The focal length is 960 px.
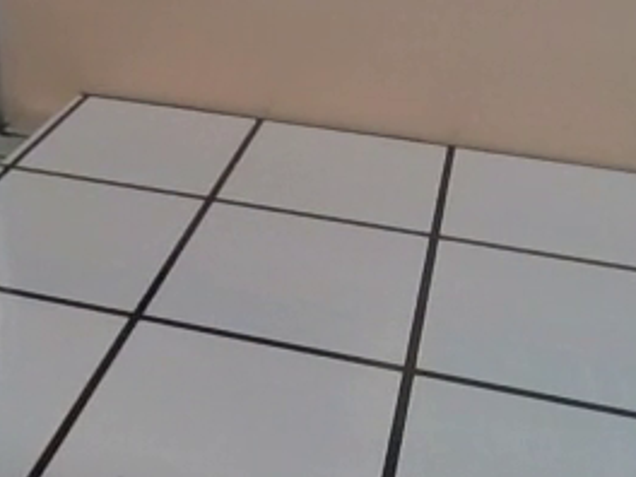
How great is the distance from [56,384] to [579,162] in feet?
0.996

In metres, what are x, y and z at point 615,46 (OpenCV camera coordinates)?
(0.135, -0.087, 0.475)

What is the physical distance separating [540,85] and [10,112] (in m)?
0.290

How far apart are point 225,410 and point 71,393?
0.051 metres

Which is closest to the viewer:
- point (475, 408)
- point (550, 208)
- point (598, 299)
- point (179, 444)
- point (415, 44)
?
point (179, 444)

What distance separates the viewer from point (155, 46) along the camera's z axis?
514mm

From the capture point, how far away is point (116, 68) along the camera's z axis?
52.3 cm

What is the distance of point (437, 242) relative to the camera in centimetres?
41.8

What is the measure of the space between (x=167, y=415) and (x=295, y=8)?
260mm

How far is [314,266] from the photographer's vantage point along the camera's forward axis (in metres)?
0.390

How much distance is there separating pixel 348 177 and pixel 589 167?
0.405 ft

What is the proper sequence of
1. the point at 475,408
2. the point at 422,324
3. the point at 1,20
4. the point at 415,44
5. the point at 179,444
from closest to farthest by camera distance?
the point at 179,444, the point at 475,408, the point at 422,324, the point at 415,44, the point at 1,20

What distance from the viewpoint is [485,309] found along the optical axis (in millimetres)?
373

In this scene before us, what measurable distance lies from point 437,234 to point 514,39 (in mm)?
117

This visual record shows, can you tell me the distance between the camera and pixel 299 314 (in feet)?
1.176

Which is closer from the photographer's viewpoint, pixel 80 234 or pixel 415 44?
pixel 80 234

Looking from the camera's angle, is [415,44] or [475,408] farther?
[415,44]

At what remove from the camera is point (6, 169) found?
0.442m

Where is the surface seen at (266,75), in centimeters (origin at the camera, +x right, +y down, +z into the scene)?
(-2.8, -8.5, 51.1)

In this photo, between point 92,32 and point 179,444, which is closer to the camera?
point 179,444

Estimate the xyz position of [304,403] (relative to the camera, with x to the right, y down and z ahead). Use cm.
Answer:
(-0.5, 5.4, 31.2)

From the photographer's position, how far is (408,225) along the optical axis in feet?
1.407

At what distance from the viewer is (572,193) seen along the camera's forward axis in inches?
18.46
